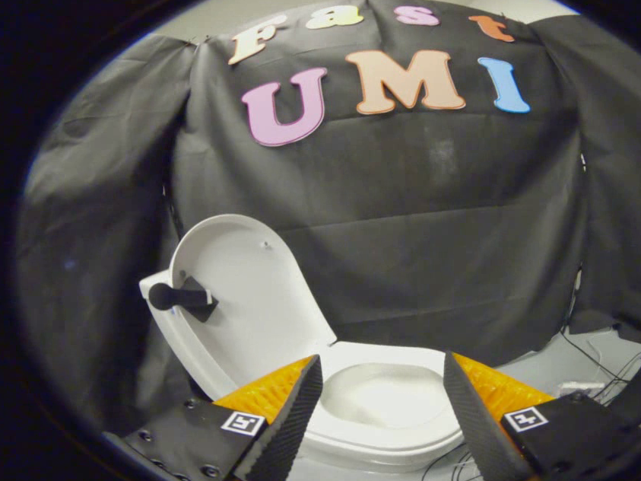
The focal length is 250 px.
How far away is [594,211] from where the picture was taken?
19.33 inches

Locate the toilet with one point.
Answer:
(381,406)

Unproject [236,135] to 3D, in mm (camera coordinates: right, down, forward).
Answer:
(-329, -429, 796)

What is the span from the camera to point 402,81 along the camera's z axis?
594mm

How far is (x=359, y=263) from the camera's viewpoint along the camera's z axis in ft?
2.452

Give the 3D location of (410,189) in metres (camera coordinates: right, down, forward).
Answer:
(0.255, -0.177, 0.680)

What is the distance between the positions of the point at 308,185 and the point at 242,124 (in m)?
0.389

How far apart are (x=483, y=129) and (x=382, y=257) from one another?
1.898 feet

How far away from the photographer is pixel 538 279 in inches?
23.38

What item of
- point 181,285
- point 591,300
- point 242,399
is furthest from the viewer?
point 591,300

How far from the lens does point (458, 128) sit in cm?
60.3

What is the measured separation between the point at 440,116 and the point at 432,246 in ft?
1.553

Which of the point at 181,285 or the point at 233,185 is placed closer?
the point at 181,285

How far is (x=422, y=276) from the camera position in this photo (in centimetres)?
71.3

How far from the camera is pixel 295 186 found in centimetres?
76.5

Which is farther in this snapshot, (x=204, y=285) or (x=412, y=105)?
(x=412, y=105)

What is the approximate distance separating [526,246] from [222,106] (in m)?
1.268

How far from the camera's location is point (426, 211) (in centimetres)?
68.0
